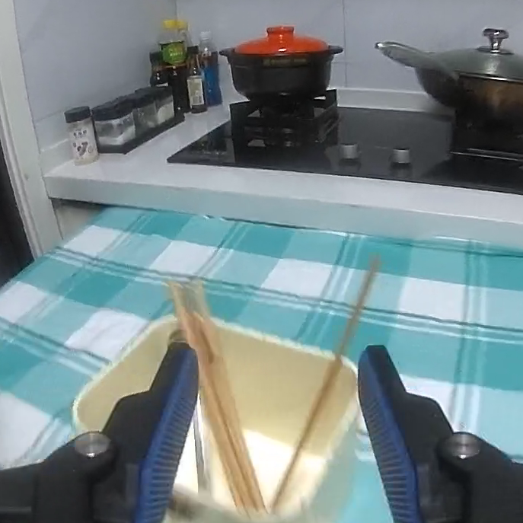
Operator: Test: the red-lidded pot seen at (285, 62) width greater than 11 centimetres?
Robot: Yes
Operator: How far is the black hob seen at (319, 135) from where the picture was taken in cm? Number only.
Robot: 88.5
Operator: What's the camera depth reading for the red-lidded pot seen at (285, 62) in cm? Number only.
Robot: 82.7
